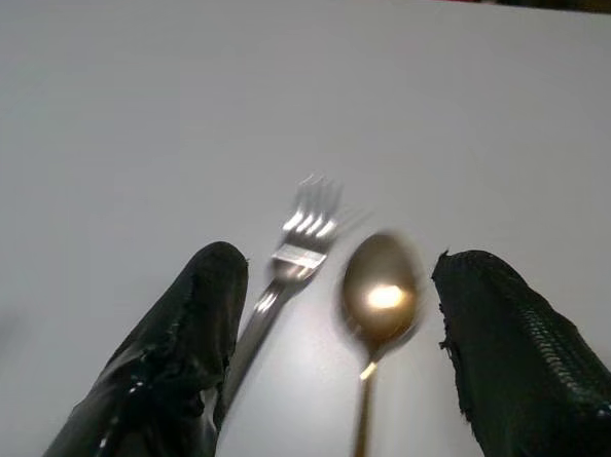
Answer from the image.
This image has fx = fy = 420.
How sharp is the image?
Somewhat blurry.

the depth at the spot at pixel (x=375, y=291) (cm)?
~19.6 cm

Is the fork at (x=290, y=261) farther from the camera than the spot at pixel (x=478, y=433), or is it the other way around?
the fork at (x=290, y=261)

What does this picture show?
A silver fork and a gold-toned spoon lie side by side on a pale surface, between two black-covered gripper fingers.

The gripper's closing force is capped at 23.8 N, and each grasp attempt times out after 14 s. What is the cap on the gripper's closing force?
The closing force is capped at 23.8 N.

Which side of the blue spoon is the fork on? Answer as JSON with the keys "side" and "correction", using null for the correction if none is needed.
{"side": "left", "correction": "The spoon is not blue; it is a brownish gold colour."}

